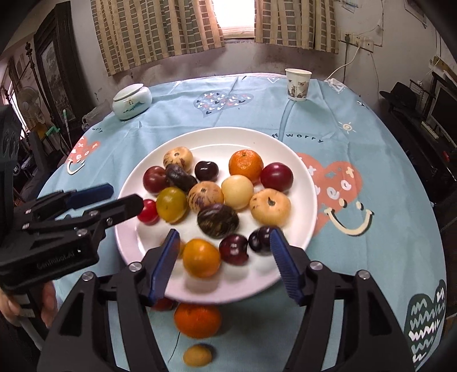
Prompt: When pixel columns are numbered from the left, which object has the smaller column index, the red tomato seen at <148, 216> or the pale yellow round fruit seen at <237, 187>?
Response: the red tomato

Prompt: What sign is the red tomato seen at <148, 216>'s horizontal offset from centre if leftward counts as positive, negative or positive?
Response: positive

